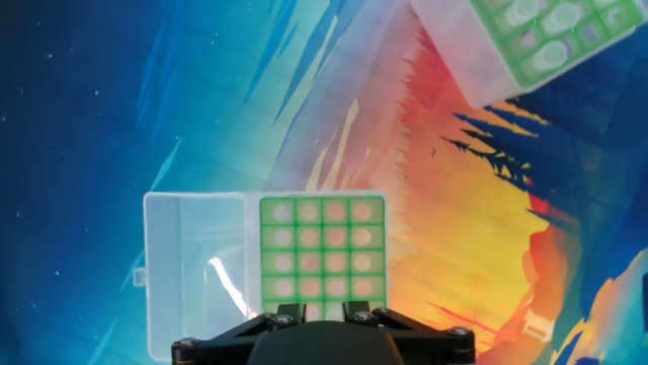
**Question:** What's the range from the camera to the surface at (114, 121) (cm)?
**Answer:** 44.2

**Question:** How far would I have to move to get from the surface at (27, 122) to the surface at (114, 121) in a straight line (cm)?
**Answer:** 8.7

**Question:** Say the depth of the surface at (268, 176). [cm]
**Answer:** 43.9

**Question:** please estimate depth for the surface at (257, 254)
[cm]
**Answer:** 30.9

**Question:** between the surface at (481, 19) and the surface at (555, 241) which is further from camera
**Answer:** surface at (555, 241)

